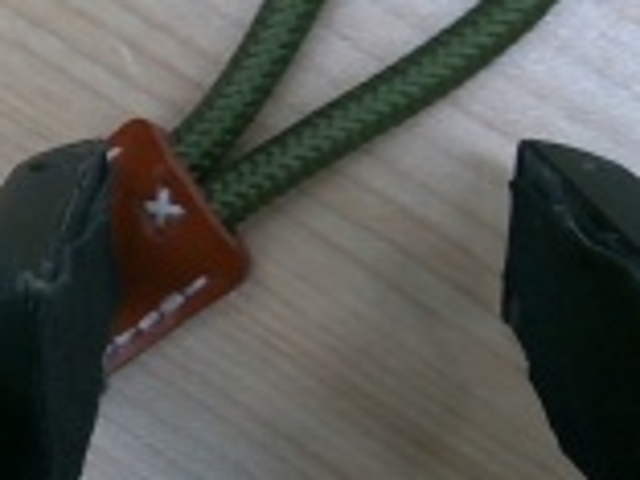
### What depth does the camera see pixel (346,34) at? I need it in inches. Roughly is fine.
It's roughly 5 in from the lens.

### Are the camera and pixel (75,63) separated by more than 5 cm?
yes

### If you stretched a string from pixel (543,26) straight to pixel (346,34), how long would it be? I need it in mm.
Straight line: 25 mm.

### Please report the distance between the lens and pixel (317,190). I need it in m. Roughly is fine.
Approximately 0.12 m.

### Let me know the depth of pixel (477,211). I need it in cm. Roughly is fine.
About 12 cm from the camera.

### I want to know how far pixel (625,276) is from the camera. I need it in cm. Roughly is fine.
That's 7 cm.

